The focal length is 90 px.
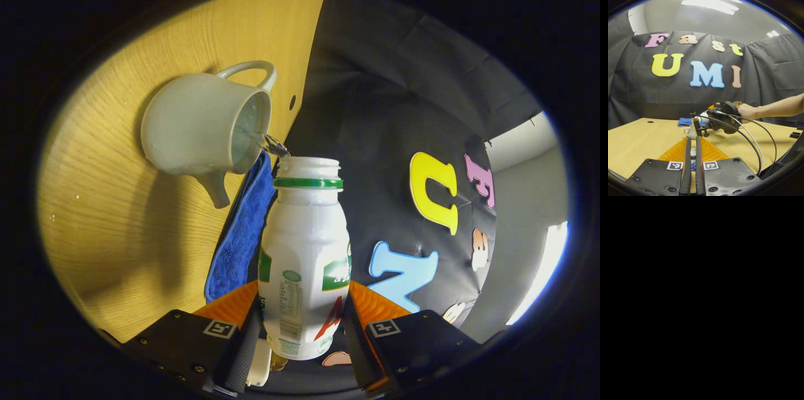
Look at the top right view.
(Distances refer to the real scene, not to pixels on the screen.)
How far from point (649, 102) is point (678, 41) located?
92.3 cm

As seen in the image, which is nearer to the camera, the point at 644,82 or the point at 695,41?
the point at 644,82

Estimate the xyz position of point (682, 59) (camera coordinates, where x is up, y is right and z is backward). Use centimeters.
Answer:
(49.0, -24.1, -83.9)

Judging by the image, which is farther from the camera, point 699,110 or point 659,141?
point 699,110

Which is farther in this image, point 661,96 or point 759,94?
point 759,94

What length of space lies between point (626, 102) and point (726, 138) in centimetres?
96.9

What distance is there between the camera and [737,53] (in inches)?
42.25

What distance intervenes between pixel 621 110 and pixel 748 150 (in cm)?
110.3

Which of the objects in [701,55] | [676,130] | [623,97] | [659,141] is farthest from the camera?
[701,55]

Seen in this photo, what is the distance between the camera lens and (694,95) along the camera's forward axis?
32.65 inches

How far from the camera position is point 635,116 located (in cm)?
65.9

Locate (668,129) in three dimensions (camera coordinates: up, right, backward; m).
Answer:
(-0.234, -0.240, -0.491)

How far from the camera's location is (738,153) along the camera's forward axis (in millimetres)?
247

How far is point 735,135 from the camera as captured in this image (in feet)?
1.46

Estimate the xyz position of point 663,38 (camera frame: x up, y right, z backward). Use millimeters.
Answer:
(928, -524, -809)

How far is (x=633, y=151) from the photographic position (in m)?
0.17

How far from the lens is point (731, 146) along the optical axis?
0.32m

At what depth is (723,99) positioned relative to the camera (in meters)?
0.91

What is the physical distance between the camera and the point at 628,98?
0.62 meters

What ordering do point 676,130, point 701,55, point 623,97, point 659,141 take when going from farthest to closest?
point 701,55
point 623,97
point 676,130
point 659,141

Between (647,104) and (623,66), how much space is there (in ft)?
2.06

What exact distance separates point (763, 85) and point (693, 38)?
115.0cm

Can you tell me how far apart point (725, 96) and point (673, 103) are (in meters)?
0.55
